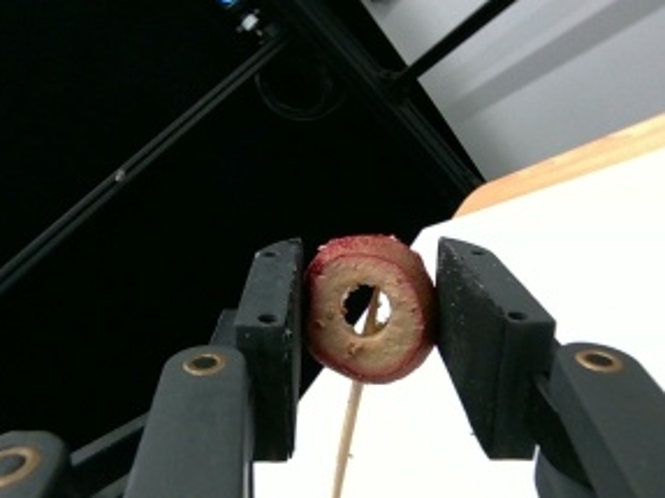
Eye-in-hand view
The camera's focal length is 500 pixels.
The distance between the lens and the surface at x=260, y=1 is 1.5 m.
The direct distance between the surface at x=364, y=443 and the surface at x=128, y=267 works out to 1.1 m.
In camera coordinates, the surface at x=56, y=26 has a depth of 1.2 m.
